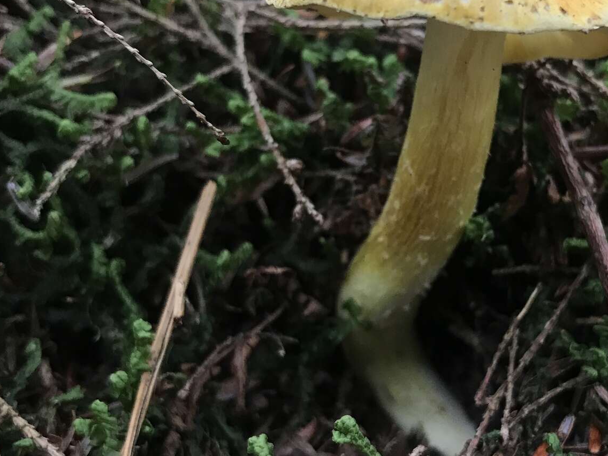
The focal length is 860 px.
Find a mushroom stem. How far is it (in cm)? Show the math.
Pixel: (424, 230)
Endpoints: (391, 415), (460, 30)
Size in the image = √((460 - 391)² + (415 - 30)²) = 391 px
True size ≈ 6.9 cm
Depth = focal length × true size / size in the image = 860 × 6.9 / 391 = 15.2 cm
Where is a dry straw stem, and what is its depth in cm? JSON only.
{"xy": [140, 397], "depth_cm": 13.0}
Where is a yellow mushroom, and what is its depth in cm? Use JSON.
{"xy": [456, 102], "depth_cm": 14.0}
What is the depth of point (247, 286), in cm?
16.3
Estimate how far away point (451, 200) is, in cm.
14.8
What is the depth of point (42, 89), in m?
0.149
